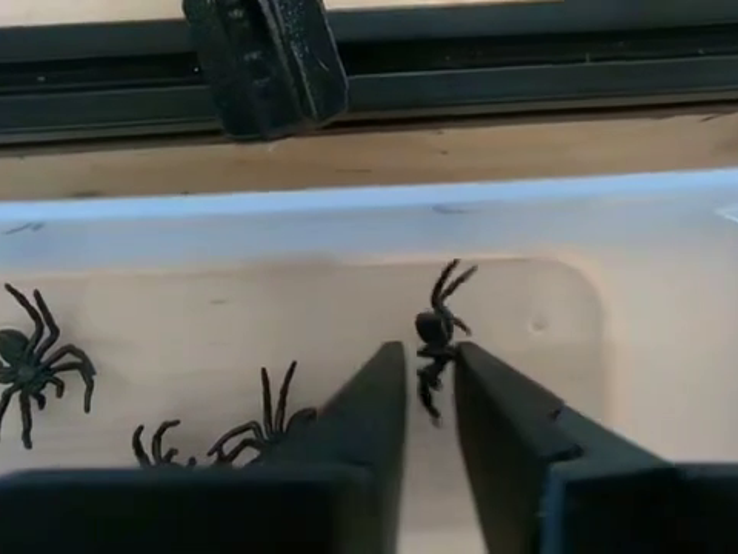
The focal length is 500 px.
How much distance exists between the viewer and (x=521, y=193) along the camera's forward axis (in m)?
0.111

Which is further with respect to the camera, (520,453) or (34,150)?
(34,150)

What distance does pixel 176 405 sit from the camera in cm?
11.7

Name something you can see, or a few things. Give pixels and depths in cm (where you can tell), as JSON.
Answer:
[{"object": "spindly black spider", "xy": [435, 334], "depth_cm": 11.3}, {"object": "clear plastic bin", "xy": [688, 277]}]

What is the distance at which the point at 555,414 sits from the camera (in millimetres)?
70

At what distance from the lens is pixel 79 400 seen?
11.7 centimetres

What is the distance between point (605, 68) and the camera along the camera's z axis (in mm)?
101

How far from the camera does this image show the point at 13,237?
11.4 centimetres

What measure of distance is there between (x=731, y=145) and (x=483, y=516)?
104 millimetres

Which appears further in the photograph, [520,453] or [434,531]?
[434,531]

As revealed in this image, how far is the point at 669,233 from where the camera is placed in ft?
0.381

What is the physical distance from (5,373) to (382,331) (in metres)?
0.086

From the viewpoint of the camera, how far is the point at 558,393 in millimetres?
116

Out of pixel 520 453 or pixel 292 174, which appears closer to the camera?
pixel 520 453

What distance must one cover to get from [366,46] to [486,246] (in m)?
0.049

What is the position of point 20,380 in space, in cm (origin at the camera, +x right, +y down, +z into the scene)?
(-7.9, 2.4, 11.6)

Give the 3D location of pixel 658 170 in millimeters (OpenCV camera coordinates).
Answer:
(69, -25, 115)

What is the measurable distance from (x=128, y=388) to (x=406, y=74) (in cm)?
9.3
